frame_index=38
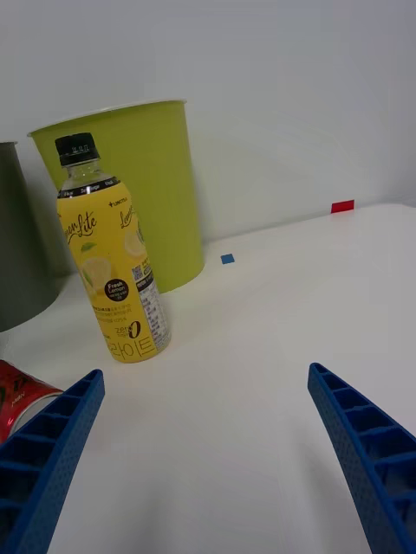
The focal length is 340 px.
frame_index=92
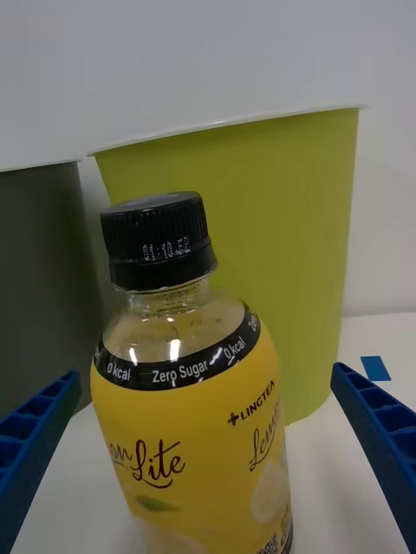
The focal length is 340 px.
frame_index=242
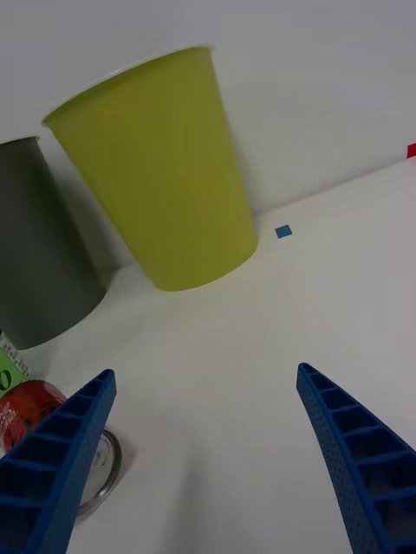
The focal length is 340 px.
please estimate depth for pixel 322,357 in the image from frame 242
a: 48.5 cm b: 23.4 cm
b: 23.4 cm
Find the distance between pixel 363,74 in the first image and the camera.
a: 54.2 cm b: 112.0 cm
a: 54.2 cm
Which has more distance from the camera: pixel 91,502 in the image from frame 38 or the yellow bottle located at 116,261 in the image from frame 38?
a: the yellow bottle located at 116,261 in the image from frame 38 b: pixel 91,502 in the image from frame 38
a: the yellow bottle located at 116,261 in the image from frame 38
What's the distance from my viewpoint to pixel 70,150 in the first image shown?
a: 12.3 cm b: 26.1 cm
b: 26.1 cm
